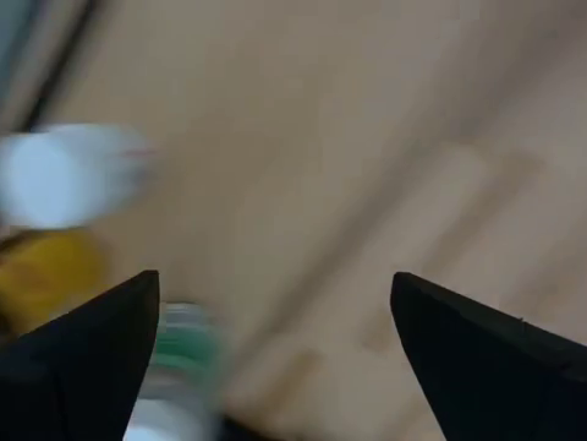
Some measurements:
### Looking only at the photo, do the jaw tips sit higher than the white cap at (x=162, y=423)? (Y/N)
Y

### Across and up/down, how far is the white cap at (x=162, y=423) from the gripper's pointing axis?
2.1 inches to the left, 4.1 inches down

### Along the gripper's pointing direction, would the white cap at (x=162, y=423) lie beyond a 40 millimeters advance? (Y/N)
Y

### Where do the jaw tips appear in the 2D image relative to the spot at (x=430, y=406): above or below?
above

